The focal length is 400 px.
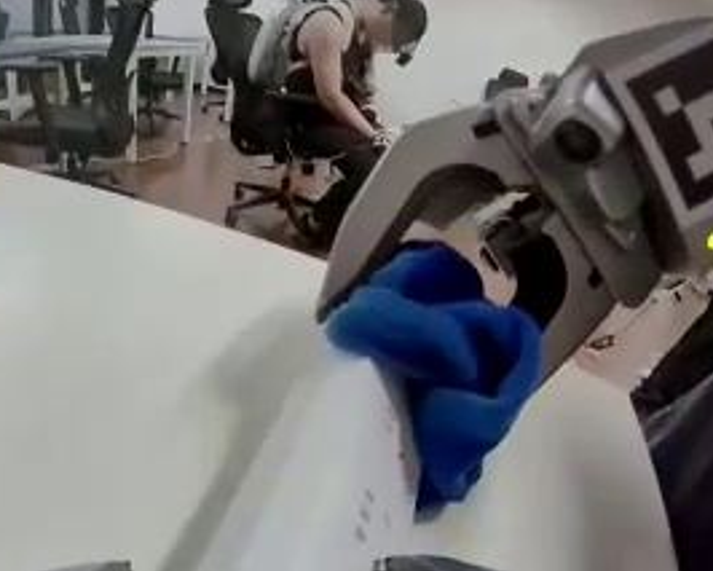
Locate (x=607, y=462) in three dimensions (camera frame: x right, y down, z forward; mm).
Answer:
(160, 101, 227)

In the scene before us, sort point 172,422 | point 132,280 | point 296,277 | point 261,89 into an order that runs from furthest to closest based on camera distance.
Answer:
point 261,89
point 296,277
point 132,280
point 172,422

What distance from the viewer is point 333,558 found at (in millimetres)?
79

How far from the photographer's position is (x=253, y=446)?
0.158 meters

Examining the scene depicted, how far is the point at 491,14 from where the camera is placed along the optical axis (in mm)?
3780

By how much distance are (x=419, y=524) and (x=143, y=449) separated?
120 mm

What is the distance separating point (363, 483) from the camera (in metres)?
0.096

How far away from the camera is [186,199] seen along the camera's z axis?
218.6 cm

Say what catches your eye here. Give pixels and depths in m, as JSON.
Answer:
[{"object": "power strip", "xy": [285, 513], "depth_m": 0.085}]

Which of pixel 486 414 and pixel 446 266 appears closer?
pixel 486 414

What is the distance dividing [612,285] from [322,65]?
159.7cm

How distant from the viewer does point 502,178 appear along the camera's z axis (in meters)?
0.165

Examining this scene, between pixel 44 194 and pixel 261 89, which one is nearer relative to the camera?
pixel 44 194

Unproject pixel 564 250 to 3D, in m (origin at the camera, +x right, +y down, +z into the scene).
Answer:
(0.085, -0.016, 0.166)

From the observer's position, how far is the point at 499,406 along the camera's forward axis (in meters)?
0.124

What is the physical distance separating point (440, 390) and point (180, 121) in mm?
3882

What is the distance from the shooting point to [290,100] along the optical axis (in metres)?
1.750
